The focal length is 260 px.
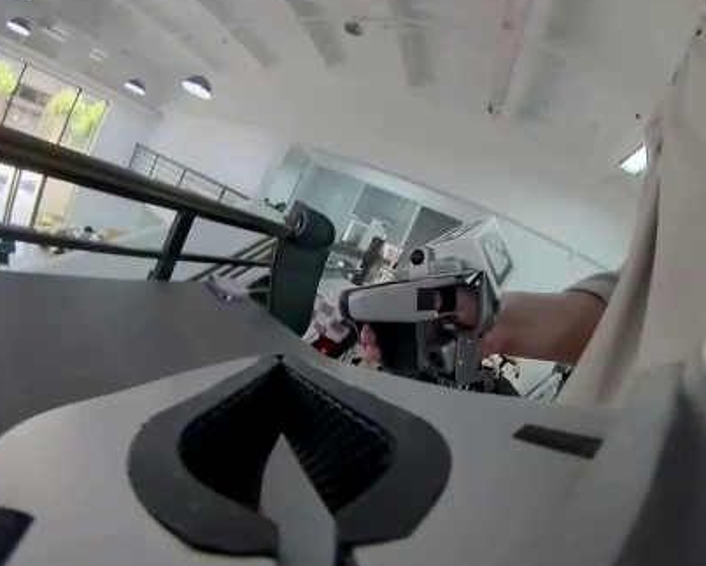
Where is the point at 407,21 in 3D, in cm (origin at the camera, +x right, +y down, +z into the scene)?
(77.3, -263.4, 202.1)

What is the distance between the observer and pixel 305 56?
10.551 ft

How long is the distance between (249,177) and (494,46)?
12.914 ft

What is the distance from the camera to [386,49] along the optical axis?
2.64 metres

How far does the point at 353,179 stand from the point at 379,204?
68.4cm

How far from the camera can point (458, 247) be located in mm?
272

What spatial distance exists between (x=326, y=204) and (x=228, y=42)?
138.10 inches

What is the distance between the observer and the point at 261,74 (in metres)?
3.72

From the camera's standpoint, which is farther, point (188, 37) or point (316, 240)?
point (188, 37)

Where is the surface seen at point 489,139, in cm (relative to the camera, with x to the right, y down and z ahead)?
(182.2, -169.5, 301.9)

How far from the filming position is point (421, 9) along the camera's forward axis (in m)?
1.88

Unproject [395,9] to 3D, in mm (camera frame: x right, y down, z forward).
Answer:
(631, -2643, 1859)

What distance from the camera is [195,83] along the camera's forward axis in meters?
2.71

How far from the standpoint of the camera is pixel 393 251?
495.0cm

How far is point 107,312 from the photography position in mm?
408

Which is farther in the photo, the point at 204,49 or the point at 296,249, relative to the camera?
the point at 204,49

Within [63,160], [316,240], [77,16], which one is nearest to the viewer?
[63,160]

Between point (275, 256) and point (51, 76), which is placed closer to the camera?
point (275, 256)

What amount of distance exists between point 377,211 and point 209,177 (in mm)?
3307

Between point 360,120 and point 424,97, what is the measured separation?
977mm

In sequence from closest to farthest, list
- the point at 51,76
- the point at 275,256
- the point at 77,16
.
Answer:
the point at 275,256 → the point at 77,16 → the point at 51,76

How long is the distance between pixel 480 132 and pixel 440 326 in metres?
3.71

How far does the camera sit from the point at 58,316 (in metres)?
0.30
